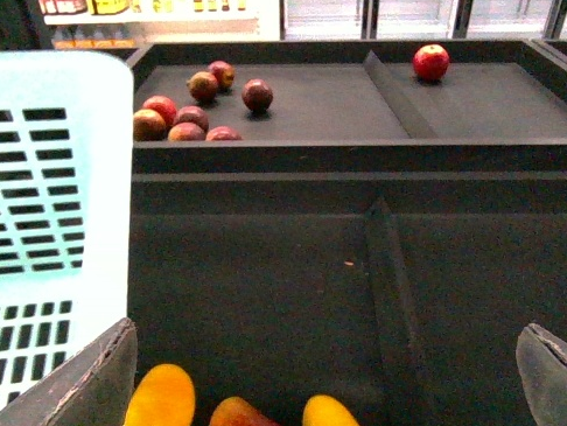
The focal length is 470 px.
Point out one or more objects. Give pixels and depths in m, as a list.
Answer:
- orange mango [158,425]: 0.424 m
- dark shelf [266,287]: 0.666 m
- aqua basket [21,82]: 0.287 m

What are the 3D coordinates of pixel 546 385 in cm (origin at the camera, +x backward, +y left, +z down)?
(-8.7, -5.1, 3.3)

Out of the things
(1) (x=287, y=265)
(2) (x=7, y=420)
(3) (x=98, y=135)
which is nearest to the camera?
(2) (x=7, y=420)

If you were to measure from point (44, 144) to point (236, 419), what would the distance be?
0.302 meters

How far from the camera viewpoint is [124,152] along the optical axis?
0.873ft

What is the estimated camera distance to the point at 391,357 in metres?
0.547

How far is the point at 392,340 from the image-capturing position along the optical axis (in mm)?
565

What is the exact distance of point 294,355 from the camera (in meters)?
0.565

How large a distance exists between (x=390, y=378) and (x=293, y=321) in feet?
0.482

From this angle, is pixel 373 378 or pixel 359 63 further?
pixel 359 63

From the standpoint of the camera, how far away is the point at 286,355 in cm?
56.6

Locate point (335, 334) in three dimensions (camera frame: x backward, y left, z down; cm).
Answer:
(-59.2, -6.7, 15.7)

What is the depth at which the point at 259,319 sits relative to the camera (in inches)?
24.28

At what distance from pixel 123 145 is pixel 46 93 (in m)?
0.070

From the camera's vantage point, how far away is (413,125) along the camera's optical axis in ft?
3.483

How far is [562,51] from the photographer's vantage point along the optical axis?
1.444m

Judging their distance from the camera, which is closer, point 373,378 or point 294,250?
point 373,378

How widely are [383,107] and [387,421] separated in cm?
86.9
